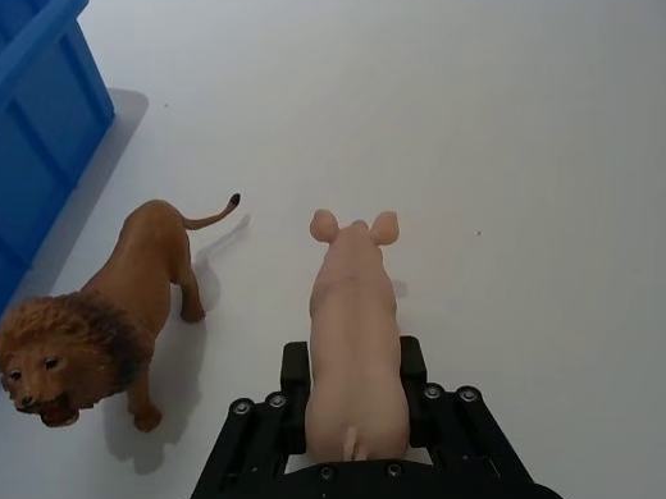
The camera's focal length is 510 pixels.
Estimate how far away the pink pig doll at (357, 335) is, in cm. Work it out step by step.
True size ≈ 2.8 cm
Edges: (310, 335), (400, 335)
Size in the image = 400 - 310 = 90 px
Distance from the camera = focal length * true size / size in the image = 510 * 2.8 / 90 = 15.9 cm
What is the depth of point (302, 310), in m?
0.206
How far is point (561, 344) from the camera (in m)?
0.195
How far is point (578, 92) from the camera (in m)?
0.286
